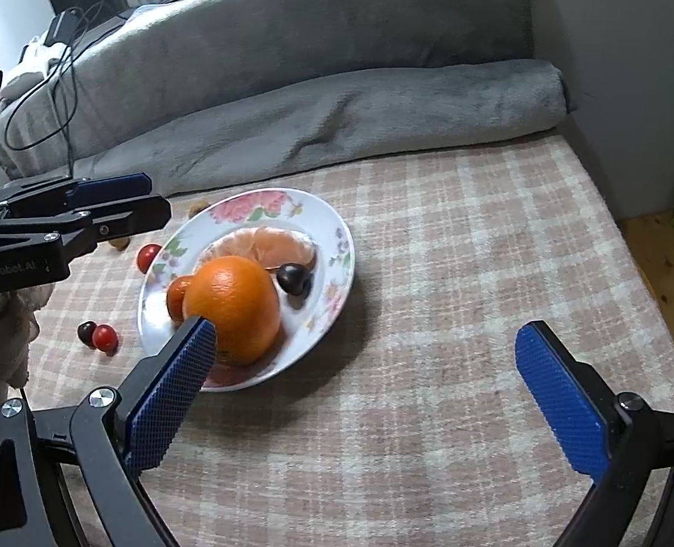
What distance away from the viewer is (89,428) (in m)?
0.062

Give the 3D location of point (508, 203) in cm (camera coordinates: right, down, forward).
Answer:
(14.1, -5.5, 27.6)

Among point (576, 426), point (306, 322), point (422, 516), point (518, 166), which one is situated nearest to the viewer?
point (576, 426)

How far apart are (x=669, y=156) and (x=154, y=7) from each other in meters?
0.757

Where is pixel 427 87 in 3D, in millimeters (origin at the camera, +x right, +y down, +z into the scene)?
(85, -172, 305)

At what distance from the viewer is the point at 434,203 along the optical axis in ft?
0.977

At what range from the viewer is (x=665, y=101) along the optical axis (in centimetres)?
29.7

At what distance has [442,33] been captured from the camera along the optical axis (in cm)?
28.8

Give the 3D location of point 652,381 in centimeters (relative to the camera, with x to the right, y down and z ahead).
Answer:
(18.8, 7.7, 15.5)

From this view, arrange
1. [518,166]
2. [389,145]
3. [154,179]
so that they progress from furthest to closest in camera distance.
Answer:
[154,179]
[389,145]
[518,166]

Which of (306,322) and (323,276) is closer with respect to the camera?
(306,322)

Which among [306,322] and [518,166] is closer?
[306,322]

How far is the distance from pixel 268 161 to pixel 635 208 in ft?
1.904

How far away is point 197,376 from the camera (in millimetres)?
102

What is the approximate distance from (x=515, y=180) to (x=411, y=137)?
0.345ft

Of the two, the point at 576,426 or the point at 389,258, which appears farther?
the point at 389,258

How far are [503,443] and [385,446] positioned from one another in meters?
0.067

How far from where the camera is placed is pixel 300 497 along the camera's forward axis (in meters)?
0.186

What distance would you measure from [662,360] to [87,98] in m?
0.620

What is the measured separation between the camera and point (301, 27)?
0.294 metres

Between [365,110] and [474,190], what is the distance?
0.128m

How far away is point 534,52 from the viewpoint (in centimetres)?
28.8

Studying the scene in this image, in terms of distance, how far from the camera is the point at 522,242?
0.820 feet
